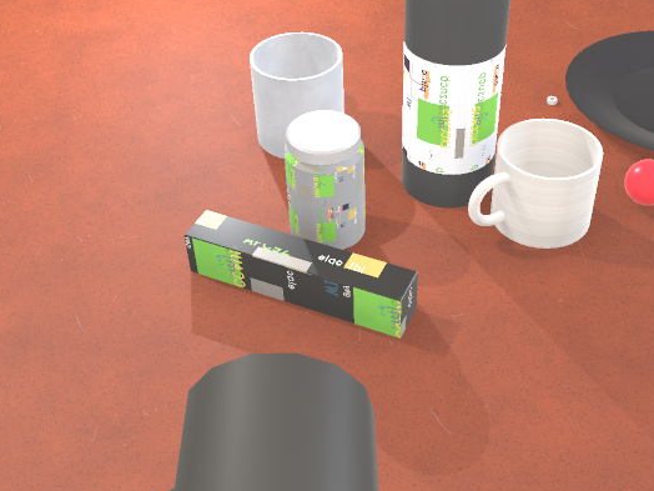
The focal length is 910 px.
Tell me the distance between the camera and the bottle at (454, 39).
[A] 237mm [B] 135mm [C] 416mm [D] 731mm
D
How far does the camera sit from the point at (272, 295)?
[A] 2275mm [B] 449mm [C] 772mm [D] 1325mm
C
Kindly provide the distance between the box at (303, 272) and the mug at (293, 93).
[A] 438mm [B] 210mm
B
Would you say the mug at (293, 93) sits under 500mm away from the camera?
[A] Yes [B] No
B
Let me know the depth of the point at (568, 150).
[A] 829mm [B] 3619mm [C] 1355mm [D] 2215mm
A
